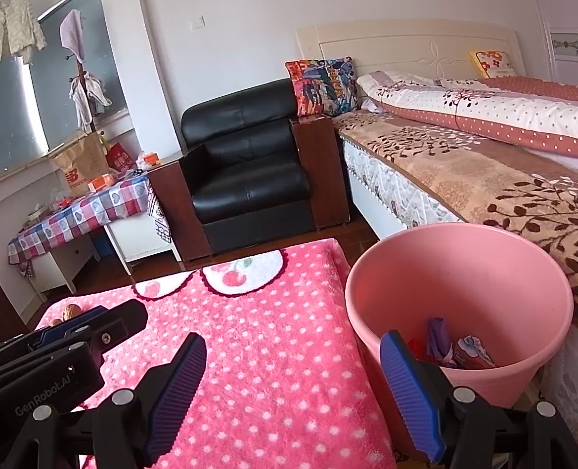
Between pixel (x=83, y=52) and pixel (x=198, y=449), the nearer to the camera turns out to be pixel (x=198, y=449).
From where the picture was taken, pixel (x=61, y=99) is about 5.9 feet away.
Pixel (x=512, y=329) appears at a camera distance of 0.9 feet.
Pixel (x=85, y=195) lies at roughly 5.2 feet from the camera.
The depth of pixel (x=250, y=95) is 5.7 feet.
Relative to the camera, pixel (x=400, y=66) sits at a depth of 5.5 feet.
